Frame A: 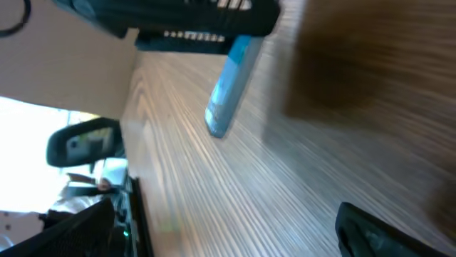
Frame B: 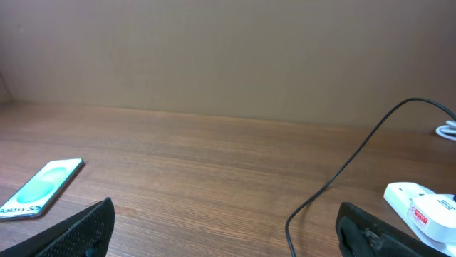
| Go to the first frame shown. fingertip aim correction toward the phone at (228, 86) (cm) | right: 0.1; up: 4.1 |
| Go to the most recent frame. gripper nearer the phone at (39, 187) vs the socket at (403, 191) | socket |
